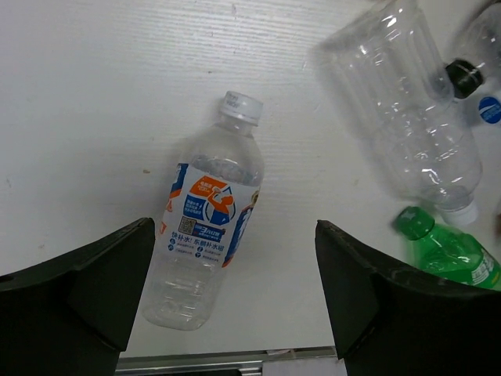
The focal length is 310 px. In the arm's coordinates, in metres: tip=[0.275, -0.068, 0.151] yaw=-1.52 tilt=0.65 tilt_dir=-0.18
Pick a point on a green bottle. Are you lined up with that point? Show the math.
Green bottle: at (449, 254)
Spot straight below the gripper: (220, 189)
Error right in the picture: about 0.223 m
Error up in the picture: about -0.079 m
Picture right, in the arm's axes = (cos(yaw), sin(yaw)) = (cos(-1.52), sin(-1.52)) = (0.051, -0.999)
Picture up, in the arm's axes = (-sin(yaw), cos(yaw)) = (0.999, 0.051)
Move = error right * picture right + error up * picture up = 0.223 * (0.051, -0.999) + (-0.079) * (0.999, 0.051) = (-0.068, -0.227) m
New position = tip + move = (0.275, -0.068) + (-0.068, -0.227) = (0.207, -0.295) m
Length of the move = sqrt((-0.068)^2 + (-0.227)^2) = 0.237 m
Lined up (within 0.02 m)? 0.237 >= 0.02, so no
